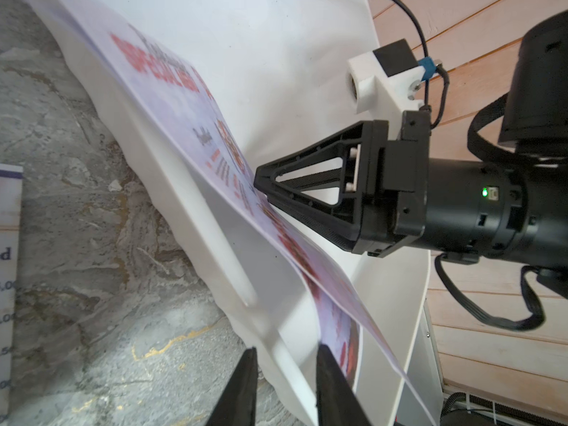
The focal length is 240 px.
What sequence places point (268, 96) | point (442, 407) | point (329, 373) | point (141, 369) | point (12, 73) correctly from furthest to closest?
point (442, 407) → point (268, 96) → point (141, 369) → point (12, 73) → point (329, 373)

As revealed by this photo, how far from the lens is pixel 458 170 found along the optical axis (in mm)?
136

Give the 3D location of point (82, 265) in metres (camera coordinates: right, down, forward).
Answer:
(-0.099, 0.024, 0.120)

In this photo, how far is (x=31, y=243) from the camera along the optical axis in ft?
0.36

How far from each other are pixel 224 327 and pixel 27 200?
12.3 centimetres

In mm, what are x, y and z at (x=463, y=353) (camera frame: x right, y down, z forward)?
(352, 258, 467)

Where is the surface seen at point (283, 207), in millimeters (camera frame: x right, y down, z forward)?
(0, -3, 169)

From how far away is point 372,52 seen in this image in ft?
0.61

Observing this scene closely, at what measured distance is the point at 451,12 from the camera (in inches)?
13.13

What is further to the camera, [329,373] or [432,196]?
[432,196]

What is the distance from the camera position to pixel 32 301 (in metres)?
0.11

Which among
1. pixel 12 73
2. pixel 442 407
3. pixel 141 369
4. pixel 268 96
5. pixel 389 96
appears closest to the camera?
pixel 12 73

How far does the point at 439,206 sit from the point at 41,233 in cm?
19.7

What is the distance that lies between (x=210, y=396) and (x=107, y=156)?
15.1 centimetres

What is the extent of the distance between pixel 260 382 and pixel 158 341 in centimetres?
8.8

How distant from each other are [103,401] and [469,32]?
510 mm

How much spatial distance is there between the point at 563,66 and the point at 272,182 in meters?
0.15

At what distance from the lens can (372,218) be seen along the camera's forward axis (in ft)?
0.45

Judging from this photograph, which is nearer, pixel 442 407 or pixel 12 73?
pixel 12 73

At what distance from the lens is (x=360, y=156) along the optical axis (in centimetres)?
14.4

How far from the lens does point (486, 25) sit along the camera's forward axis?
1.044 ft

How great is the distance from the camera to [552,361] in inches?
15.11

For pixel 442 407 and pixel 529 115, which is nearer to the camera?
pixel 529 115
